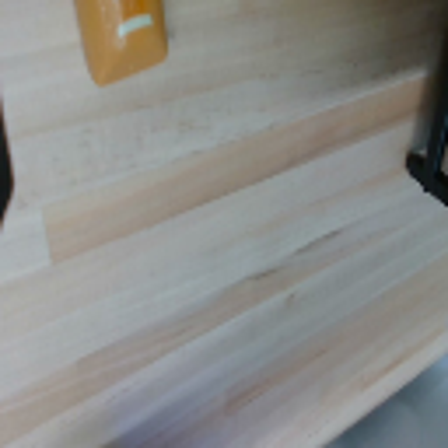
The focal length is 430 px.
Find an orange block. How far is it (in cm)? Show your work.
Location: (120, 36)
Opposite edges: (85, 42), (166, 42)
Apparent span = 166 - 85 = 81 px
True span ≈ 4.5 cm
Depth = focal length · true span / apparent span = 430 · 4.5 / 81 = 23.9 cm
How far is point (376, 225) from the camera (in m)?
0.483
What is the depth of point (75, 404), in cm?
34.8
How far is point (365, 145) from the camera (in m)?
0.425
